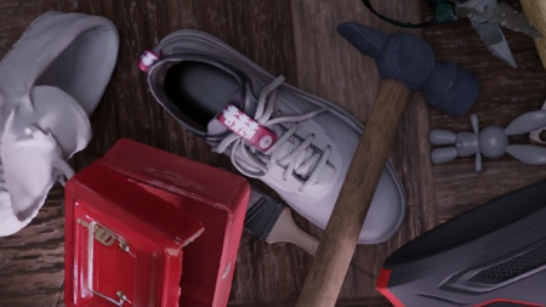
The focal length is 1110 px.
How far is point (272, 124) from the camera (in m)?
0.88
